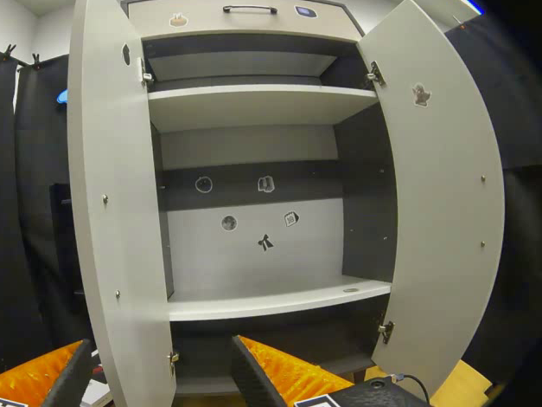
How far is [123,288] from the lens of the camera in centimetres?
21.2

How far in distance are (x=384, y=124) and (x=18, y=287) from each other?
1125 millimetres

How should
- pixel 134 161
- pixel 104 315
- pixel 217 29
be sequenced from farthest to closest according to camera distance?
pixel 217 29
pixel 134 161
pixel 104 315

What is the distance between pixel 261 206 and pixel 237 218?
0.071m

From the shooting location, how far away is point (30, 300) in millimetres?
593

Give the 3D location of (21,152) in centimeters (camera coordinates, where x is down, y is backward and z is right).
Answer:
(-22.4, -63.0, -80.3)

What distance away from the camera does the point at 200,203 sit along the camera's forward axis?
658 millimetres

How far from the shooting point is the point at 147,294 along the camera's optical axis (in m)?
0.288

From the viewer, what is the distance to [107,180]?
0.201 metres

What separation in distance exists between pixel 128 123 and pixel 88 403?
1.892 feet

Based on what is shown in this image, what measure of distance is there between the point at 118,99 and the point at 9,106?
0.795 meters

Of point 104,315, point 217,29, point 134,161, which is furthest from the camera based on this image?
point 217,29

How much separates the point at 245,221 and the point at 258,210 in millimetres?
44

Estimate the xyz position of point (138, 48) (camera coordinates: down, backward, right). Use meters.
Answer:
(-0.294, -0.350, -0.183)

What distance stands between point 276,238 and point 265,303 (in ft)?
0.804

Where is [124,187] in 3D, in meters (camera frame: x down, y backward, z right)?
(-0.020, -0.247, -0.144)

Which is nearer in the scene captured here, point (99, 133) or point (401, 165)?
point (99, 133)

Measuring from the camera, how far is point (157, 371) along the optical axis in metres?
0.289

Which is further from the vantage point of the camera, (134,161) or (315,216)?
(315,216)

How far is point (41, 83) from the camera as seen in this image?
0.657 m

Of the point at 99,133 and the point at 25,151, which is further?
the point at 25,151

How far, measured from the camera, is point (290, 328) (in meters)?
0.696

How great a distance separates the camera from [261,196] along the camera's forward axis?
0.699 m
